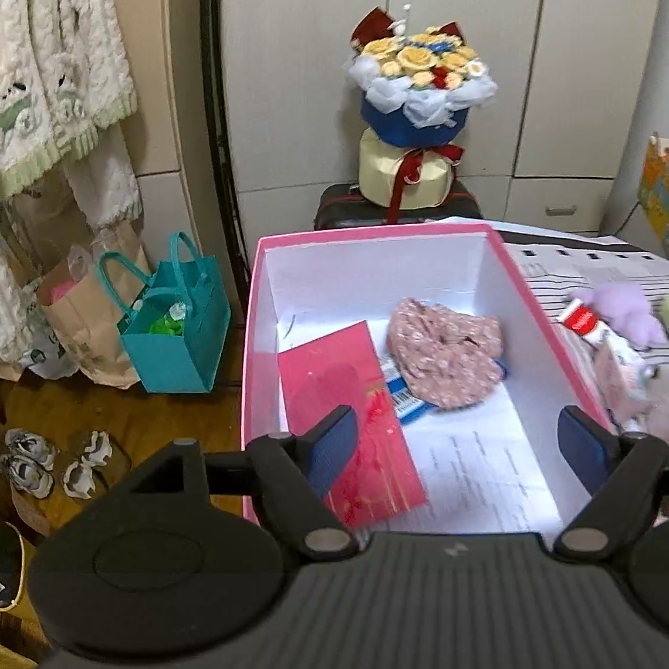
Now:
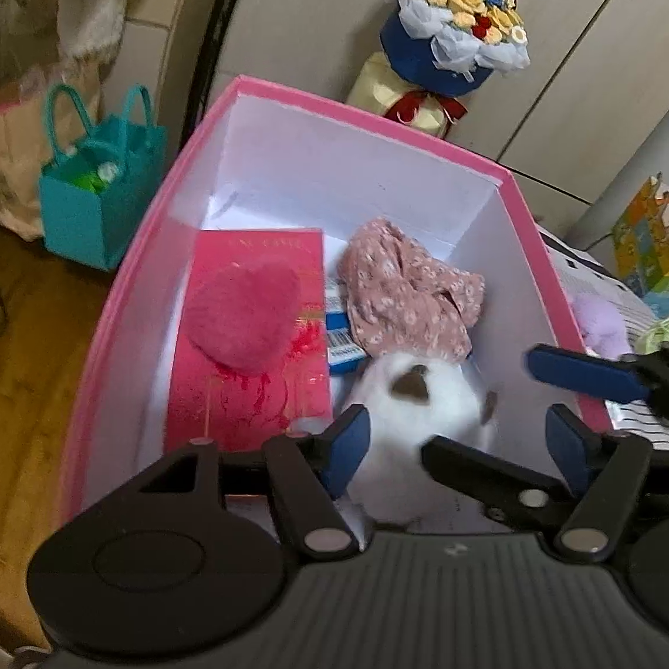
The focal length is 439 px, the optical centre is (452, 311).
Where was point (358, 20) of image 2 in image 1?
[339, 105]
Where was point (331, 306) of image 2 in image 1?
[389, 375]
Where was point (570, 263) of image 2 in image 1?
[592, 256]
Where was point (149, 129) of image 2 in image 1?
[199, 262]
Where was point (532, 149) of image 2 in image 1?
[540, 153]
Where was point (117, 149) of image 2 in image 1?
[178, 289]
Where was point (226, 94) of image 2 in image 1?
[257, 257]
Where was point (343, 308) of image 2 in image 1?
[399, 374]
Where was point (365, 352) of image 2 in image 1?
[422, 401]
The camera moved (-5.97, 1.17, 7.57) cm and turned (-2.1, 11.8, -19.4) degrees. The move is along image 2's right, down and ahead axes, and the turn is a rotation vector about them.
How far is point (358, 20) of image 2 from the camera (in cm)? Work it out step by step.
Same point in image 1: (339, 105)
Lens distortion: too large to triangulate
Depth by eye ≈ 72.0 cm
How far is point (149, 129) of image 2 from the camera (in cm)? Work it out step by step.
Same point in image 1: (199, 262)
Lens distortion: too large to triangulate
Depth by eye ≈ 69.4 cm
